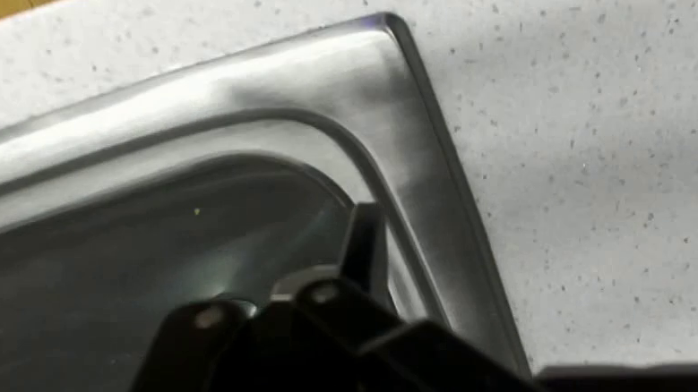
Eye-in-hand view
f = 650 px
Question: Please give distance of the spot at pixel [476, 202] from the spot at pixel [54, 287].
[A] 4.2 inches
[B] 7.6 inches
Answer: [B]

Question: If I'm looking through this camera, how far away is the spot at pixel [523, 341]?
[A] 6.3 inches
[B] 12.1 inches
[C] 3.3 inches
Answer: [B]

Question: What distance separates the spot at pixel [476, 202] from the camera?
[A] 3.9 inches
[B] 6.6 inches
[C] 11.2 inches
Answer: [C]

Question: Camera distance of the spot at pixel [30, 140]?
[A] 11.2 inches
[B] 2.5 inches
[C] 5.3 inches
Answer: [A]

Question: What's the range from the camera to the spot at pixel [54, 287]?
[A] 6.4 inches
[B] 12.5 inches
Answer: [B]

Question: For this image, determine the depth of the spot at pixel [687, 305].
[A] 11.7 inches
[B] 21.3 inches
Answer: [A]

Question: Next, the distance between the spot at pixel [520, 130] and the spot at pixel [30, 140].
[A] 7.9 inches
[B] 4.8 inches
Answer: [A]

